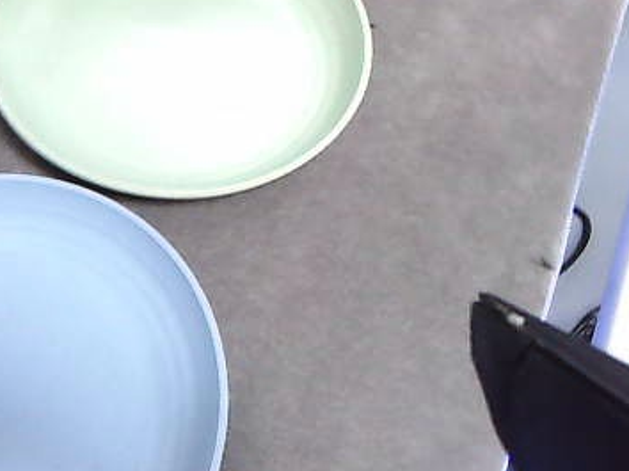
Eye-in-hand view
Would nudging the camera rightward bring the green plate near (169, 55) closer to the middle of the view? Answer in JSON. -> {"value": "no"}
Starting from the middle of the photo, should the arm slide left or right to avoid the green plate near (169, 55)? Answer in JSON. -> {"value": "right"}
